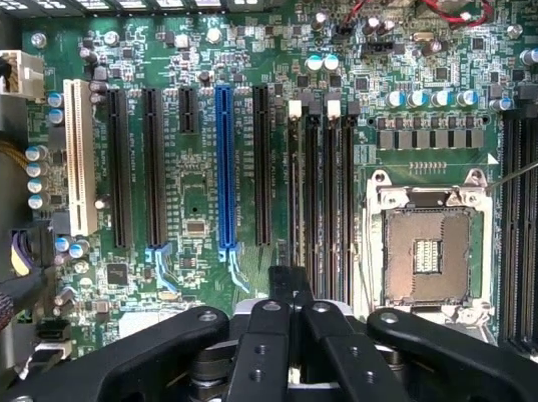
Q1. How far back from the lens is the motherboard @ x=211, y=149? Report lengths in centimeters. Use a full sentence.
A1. The motherboard @ x=211, y=149 sits 22.8 cm from the camera.

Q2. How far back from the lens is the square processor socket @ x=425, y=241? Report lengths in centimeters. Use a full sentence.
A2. The square processor socket @ x=425, y=241 sits 22.9 cm from the camera.

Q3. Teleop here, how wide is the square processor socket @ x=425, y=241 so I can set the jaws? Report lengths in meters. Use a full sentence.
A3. Edge to edge, the square processor socket @ x=425, y=241 spans 0.048 m.

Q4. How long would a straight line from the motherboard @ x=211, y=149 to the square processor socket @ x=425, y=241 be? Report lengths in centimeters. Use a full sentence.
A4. Measured in 3D, the distance from the motherboard @ x=211, y=149 to the square processor socket @ x=425, y=241 is 13.5 cm.

